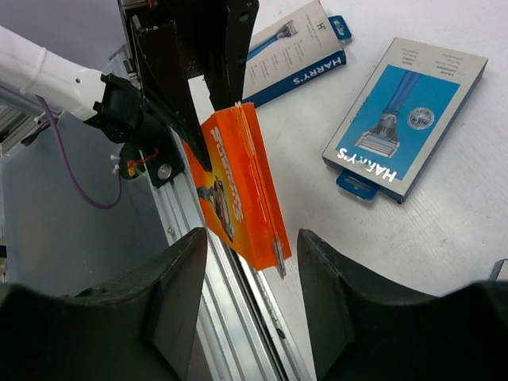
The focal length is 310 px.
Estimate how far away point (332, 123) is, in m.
0.453
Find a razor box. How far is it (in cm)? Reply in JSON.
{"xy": [385, 142], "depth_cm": 37.9}
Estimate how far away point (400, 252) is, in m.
0.370
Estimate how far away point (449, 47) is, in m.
0.410
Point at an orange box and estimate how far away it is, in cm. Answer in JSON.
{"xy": [239, 202], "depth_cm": 19.1}
